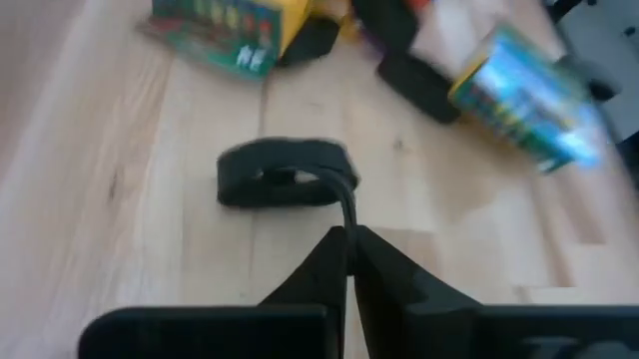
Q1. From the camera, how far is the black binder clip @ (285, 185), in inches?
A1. 4.9 in.

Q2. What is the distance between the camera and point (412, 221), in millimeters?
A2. 159 mm.

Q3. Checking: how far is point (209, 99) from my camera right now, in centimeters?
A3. 15.1 cm.

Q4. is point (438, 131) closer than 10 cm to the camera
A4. No.

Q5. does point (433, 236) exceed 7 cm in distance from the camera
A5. Yes.

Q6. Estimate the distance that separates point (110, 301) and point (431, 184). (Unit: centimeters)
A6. 15.1 cm.

